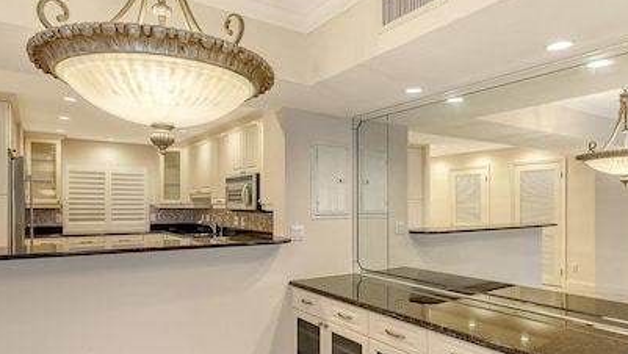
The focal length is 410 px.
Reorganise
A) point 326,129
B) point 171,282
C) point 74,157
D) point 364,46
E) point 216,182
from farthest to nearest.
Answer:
point 74,157
point 216,182
point 326,129
point 171,282
point 364,46

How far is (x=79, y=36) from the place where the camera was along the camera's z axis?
1080mm

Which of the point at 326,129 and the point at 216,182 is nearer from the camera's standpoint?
the point at 326,129

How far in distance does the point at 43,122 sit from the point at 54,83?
6.57 ft

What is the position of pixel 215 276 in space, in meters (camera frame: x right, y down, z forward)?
(-0.73, 0.74, 3.02)

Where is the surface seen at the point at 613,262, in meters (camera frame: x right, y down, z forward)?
(1.52, 0.44, 2.06)

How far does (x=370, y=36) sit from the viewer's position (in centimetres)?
222

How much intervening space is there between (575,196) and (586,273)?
1.37ft

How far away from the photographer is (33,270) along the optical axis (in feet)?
7.89

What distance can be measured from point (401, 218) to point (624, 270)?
57.7 inches

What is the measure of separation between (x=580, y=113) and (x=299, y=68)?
5.18ft

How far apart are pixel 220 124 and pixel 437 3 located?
306 centimetres

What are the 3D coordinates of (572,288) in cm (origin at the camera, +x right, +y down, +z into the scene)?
(141, 62, 220)

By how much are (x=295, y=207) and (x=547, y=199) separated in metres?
1.77

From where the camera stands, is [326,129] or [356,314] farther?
[326,129]

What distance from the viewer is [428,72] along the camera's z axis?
2447 mm

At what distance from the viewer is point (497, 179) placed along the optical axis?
252 cm

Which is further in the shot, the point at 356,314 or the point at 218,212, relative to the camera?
the point at 218,212

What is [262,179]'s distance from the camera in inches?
142

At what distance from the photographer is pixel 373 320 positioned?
246 centimetres

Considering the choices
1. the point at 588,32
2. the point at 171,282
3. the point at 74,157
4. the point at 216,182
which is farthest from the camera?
the point at 74,157

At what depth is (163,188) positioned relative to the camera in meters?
6.06

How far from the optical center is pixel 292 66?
263cm
